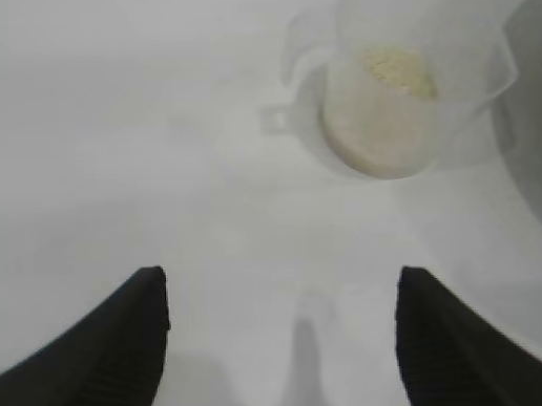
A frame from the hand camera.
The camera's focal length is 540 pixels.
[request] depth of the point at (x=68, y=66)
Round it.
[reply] 26 cm.
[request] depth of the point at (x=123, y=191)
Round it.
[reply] 24 cm.
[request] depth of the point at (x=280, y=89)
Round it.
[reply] 27 cm.
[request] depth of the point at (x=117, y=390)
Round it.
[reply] 9 cm.
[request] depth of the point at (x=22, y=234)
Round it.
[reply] 23 cm.
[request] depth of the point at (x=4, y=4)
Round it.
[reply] 27 cm.
